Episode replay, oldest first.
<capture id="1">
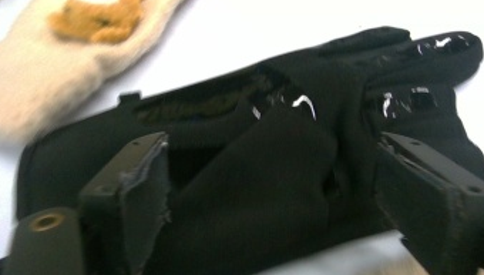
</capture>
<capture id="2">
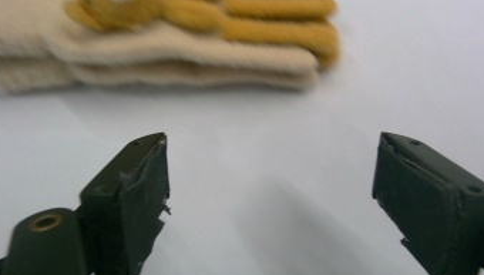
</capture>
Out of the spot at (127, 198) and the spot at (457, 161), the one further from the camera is the spot at (457, 161).
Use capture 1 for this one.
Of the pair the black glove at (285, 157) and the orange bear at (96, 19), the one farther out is the orange bear.
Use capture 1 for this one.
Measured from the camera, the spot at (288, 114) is 13.7 cm away.
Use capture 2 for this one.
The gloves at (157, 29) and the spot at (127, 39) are 1.5 cm apart.
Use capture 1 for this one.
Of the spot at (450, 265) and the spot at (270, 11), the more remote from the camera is the spot at (270, 11).
